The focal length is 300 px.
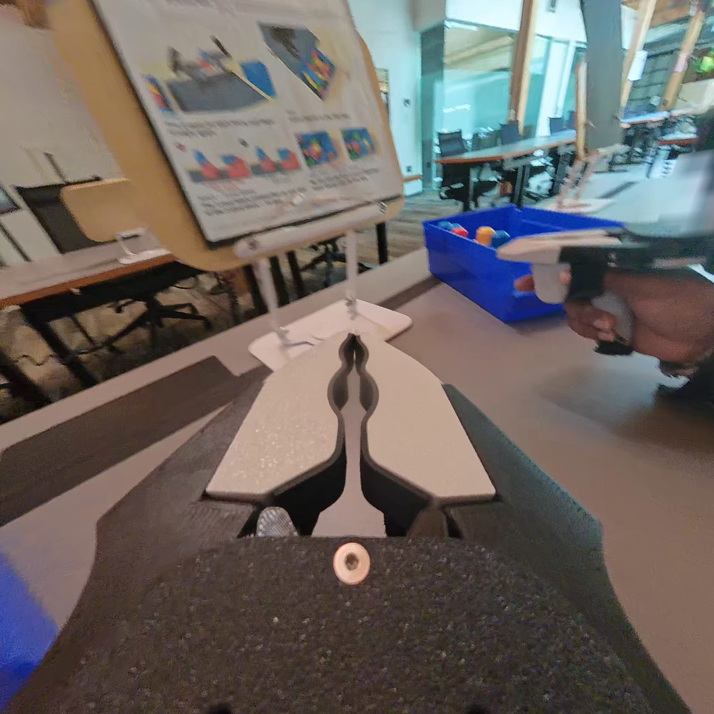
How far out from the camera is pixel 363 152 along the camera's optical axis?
39.7 centimetres

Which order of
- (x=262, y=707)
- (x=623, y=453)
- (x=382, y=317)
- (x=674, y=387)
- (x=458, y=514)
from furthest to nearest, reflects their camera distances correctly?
(x=382, y=317) > (x=674, y=387) > (x=623, y=453) > (x=458, y=514) > (x=262, y=707)

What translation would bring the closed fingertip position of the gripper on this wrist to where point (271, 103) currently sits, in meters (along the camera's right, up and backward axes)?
(-0.093, 0.270, -0.186)

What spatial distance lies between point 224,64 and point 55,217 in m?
2.25

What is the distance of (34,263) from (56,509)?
1957 mm

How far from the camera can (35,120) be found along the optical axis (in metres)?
4.41

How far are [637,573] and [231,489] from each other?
258 mm

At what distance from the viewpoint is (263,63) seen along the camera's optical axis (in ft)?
1.06

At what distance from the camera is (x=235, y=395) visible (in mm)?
384

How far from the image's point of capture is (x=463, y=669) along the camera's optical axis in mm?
39

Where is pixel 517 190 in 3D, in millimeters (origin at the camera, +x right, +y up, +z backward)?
(1940, 2017, -3622)

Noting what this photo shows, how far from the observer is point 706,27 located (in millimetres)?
4202

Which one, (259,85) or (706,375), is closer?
(706,375)

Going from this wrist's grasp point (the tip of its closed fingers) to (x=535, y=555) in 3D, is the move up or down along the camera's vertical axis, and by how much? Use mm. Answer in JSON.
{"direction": "down", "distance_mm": 45}

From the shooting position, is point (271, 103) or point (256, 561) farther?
point (271, 103)

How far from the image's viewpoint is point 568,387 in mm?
323

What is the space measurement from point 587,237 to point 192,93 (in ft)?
1.29

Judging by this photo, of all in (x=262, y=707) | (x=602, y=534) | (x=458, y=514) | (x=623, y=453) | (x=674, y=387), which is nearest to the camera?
(x=262, y=707)

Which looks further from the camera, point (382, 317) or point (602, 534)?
point (382, 317)

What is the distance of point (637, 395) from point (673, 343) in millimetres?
66

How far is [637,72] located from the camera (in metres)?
4.82

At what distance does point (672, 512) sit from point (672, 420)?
10.4cm

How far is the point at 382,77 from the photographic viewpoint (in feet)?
16.01

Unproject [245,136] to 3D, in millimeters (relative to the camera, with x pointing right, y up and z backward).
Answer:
(-118, 234, -318)

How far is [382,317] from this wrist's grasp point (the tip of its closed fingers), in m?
0.36

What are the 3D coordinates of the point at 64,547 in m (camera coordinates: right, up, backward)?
(-0.239, -0.155, -0.244)

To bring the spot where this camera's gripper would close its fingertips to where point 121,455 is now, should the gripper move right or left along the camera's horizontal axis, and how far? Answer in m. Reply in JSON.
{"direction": "left", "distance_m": 0.250}
